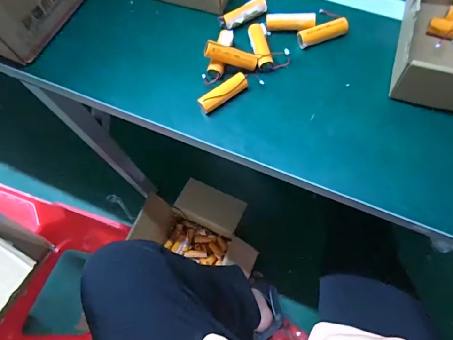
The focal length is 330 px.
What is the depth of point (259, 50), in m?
0.467
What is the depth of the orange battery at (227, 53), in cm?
45.2
